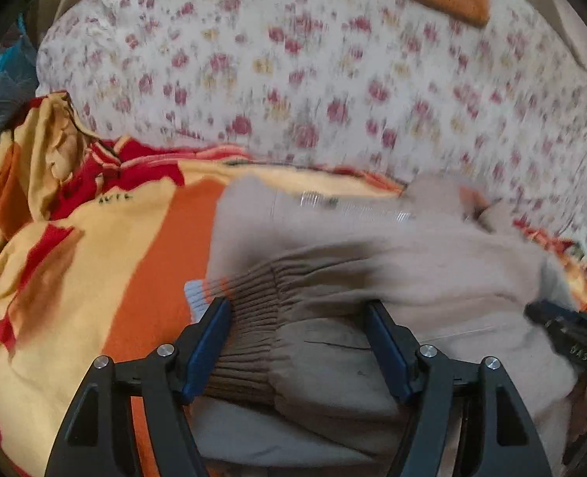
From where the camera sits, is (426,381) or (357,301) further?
(357,301)

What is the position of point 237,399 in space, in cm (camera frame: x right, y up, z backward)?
(-2.5, -7.2, -8.8)

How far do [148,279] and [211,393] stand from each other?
0.087 m

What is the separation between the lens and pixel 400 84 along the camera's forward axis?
23.1 centimetres

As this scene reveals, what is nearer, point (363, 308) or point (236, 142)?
point (363, 308)

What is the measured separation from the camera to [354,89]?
0.235 metres

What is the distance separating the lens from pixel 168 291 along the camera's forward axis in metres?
0.132

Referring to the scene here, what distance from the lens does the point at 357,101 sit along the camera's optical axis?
0.783ft

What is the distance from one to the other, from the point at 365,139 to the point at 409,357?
0.245 metres

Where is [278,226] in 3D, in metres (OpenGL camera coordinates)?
(-0.009, 0.007, -0.150)

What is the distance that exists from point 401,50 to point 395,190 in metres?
0.197

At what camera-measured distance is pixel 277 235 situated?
14.5 cm

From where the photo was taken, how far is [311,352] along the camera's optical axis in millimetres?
94

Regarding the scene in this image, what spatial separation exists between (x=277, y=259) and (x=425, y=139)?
24.7cm

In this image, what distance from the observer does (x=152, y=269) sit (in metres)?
0.142

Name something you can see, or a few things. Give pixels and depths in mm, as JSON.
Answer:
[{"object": "brown ribbed hem", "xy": [251, 330], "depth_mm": 109}, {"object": "beige jacket", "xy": [376, 261], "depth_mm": 125}, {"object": "white floral sheet", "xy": [337, 75], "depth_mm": 231}]

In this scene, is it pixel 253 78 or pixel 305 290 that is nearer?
pixel 305 290

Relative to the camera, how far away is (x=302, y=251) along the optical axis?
13.0cm
